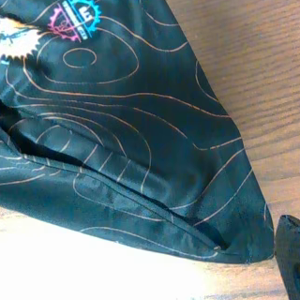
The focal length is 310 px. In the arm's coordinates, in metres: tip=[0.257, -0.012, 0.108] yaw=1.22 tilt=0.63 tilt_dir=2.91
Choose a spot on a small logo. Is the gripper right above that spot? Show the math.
Small logo: at (77, 16)
Spot straight below the gripper: (139, 214)
Offset right in the picture ≈ -0.047 m
Offset up in the picture ≈ 0.149 m
Picture right, in the arm's axes = (cos(yaw), sin(yaw)) = (cos(1.22), sin(1.22)) = (0.344, 0.939)
Picture up, in the arm's axes = (-sin(yaw), cos(yaw)) = (-0.939, 0.344)
Move = offset right × picture right + offset up × picture up = -0.047 × (0.344, 0.939) + 0.149 × (-0.939, 0.344) = (-0.156, 0.007) m
Target = tip + move = (0.257, -0.012) + (-0.156, 0.007) = (0.101, -0.005) m
Length of the move = √((-0.156)² + 0.007²) = 0.156 m
Lined up (within 0.02 m)? 0.156 ≥ 0.02, so no
